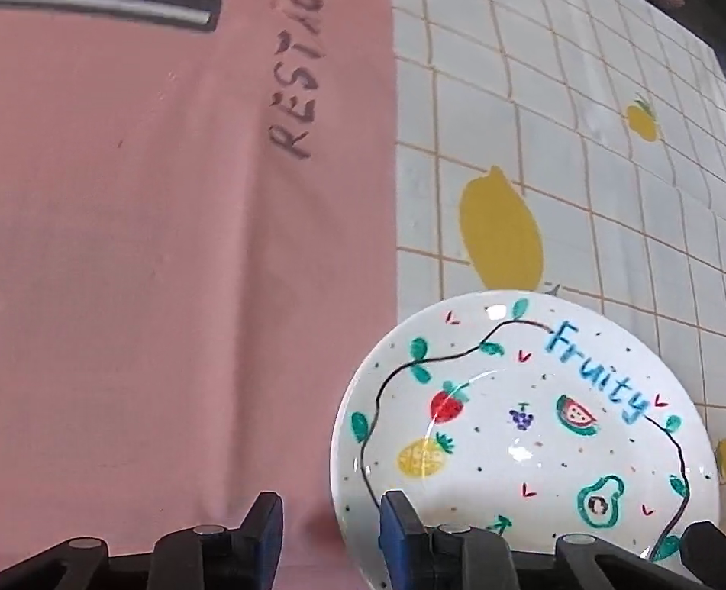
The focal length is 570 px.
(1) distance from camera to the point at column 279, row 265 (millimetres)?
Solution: 194 millimetres or so.
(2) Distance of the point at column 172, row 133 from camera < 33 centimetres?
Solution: Yes.
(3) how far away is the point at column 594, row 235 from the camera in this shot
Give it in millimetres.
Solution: It's roughly 279 millimetres from the lens.
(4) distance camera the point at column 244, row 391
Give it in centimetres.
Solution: Estimated at 17.6 centimetres.
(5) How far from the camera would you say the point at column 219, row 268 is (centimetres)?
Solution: About 18.4 centimetres.
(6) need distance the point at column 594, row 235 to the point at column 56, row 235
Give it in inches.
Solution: The distance is about 9.7 inches.
